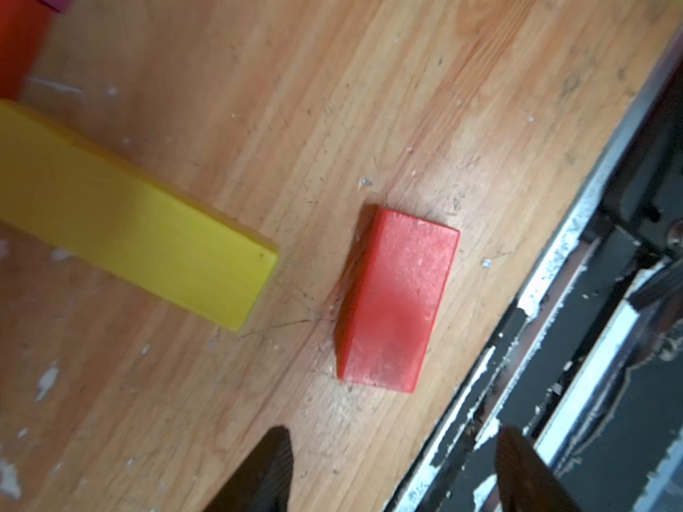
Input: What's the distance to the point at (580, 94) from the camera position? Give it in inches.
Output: 5 inches.
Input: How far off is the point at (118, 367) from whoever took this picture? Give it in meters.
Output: 0.15 meters.
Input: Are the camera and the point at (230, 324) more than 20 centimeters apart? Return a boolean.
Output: False
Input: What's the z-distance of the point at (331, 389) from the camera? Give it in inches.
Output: 6 inches.
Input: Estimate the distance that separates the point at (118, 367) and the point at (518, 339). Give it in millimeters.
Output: 156 millimeters.
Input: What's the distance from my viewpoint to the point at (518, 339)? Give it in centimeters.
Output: 16 centimeters.
